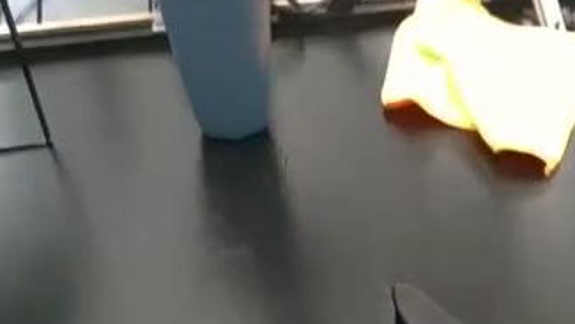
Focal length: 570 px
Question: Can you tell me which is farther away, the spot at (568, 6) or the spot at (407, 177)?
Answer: the spot at (568, 6)

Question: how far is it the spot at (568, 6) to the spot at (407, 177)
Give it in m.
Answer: approximately 0.489m

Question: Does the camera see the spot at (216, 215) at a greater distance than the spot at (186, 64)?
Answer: no

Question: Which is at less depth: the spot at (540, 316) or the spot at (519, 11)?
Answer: the spot at (540, 316)

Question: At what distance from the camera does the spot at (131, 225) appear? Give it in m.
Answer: approximately 0.373m

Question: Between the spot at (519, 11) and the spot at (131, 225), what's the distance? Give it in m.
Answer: approximately 0.555m

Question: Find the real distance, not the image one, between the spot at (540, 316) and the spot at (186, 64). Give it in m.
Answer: approximately 0.299m

